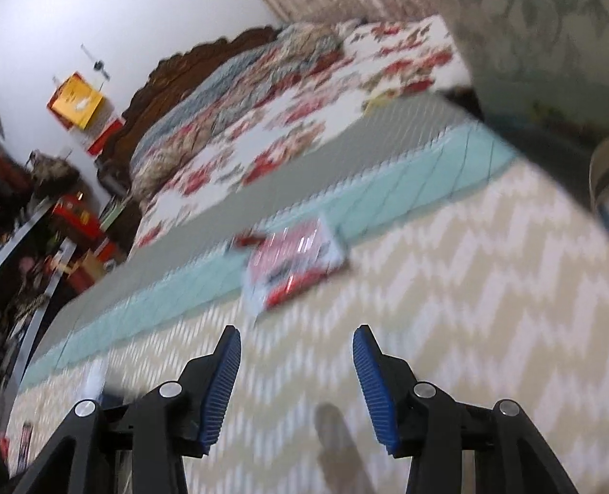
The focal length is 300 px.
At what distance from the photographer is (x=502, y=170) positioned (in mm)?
184

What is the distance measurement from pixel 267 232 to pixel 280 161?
0.356 meters

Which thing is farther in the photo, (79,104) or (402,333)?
(79,104)

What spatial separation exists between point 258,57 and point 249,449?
2113 millimetres

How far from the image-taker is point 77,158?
70.33 inches

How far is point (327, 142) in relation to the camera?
39.4 centimetres

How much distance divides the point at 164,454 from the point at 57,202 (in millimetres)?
2364

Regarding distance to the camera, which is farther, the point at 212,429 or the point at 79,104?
the point at 79,104

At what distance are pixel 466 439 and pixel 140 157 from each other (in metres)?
2.097

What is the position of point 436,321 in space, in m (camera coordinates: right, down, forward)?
(0.070, 0.038, 0.142)

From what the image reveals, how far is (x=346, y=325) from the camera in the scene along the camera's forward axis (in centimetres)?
17.1

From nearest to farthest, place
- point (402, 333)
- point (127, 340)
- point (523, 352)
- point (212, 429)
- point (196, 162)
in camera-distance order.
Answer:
1. point (212, 429)
2. point (523, 352)
3. point (402, 333)
4. point (127, 340)
5. point (196, 162)

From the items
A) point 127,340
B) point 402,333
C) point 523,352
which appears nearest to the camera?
point 523,352

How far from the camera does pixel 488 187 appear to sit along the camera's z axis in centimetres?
18.3

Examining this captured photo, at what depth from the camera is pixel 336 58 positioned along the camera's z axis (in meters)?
1.184

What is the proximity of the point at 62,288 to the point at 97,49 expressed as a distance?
5.904 feet

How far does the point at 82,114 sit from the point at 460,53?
7.908 ft

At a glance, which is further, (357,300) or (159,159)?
(159,159)

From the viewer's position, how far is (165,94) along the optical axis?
73.01 inches

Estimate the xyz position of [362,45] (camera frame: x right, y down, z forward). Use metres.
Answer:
(0.266, -0.911, 1.098)

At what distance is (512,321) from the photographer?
11.7 cm

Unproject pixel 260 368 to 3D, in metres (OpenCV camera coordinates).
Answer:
(-0.028, 0.078, 0.178)

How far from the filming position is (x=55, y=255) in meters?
1.447
